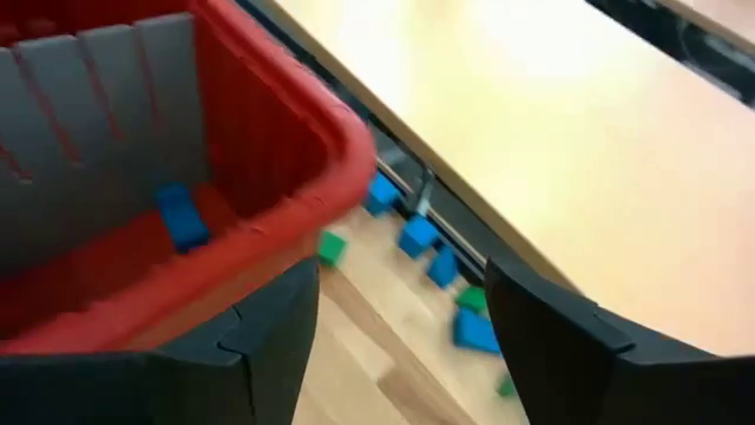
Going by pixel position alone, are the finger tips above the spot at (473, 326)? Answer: Yes.
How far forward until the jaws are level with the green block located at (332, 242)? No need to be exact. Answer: Roughly 0.26 meters.
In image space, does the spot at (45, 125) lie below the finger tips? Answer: No.
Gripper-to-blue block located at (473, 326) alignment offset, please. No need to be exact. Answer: 0.08 meters right and 0.18 meters down, then it's aligned.
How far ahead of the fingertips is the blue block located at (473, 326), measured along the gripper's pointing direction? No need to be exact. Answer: 0.21 meters.
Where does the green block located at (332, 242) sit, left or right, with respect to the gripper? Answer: Left, I think.
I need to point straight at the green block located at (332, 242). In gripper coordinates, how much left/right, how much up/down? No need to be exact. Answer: To line the gripper up with the green block located at (332, 242) in its own frame, it should move 0.06 meters left and 0.11 meters down.
